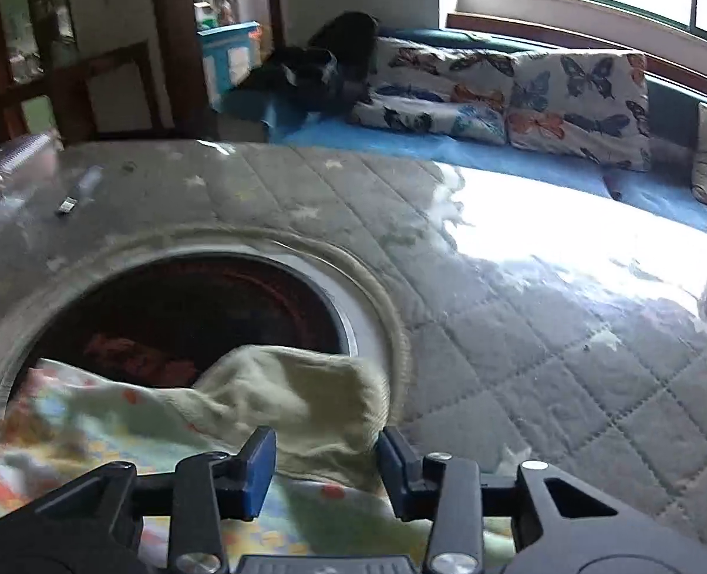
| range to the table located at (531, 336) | 24.4 centimeters |
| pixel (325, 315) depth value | 26.6 centimeters |
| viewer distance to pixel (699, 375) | 21.2 centimeters |
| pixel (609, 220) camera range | 36.3 centimeters |
